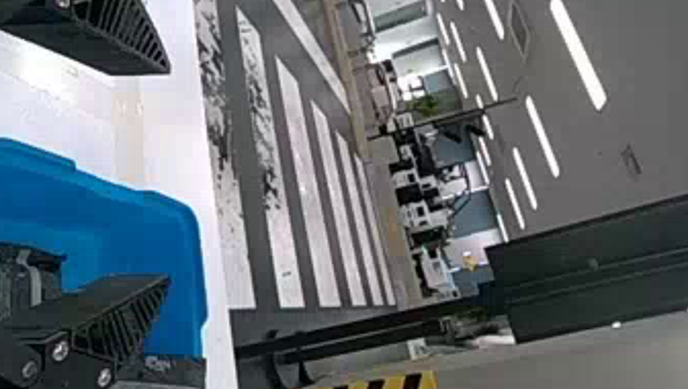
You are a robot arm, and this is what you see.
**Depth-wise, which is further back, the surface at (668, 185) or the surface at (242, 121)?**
the surface at (668, 185)

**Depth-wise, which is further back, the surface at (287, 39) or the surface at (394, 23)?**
the surface at (394, 23)

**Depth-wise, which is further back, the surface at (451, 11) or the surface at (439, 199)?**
the surface at (439, 199)

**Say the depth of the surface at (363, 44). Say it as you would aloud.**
eight hundred one centimetres

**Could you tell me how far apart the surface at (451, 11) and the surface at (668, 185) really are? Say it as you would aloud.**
five hundred fifty centimetres

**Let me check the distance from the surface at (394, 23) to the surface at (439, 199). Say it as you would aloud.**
three hundred seventy-one centimetres

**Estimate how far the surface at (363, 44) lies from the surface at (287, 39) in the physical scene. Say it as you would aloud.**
three hundred seventy-eight centimetres

